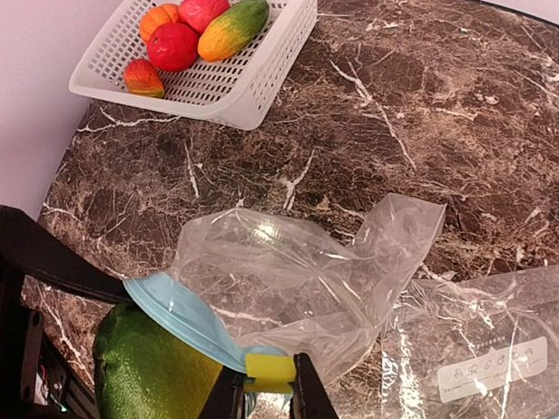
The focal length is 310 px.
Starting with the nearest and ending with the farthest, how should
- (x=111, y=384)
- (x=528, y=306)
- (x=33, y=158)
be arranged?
(x=111, y=384), (x=528, y=306), (x=33, y=158)

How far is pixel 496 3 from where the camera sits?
0.298 meters

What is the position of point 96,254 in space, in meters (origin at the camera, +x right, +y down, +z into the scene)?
(-0.264, 0.065, 0.393)

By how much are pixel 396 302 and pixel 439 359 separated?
6.8 cm

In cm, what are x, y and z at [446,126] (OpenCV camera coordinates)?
(17.1, -8.4, 28.0)

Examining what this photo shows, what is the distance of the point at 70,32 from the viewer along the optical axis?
46.1 cm

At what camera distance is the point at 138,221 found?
380 mm

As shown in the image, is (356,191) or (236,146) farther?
(236,146)

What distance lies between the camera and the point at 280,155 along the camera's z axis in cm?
33.4

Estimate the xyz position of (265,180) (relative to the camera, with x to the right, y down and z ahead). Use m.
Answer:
(-0.015, -0.031, 0.332)

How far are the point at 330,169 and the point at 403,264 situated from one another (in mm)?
119

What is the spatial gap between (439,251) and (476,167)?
0.302 feet

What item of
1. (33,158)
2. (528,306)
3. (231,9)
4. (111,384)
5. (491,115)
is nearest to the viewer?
(111,384)

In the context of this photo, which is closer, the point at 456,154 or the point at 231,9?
the point at 456,154

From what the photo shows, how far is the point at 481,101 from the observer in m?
0.273

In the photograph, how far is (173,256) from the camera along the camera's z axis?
1.132ft

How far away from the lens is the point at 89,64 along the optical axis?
0.388 metres

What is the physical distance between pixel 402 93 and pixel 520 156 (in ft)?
0.471

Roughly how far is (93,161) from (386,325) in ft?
1.599

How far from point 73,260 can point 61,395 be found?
17.74 inches

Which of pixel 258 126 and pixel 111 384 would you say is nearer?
pixel 111 384

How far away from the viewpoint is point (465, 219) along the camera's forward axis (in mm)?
252

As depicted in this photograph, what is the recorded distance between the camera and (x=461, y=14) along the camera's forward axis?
30.5 centimetres
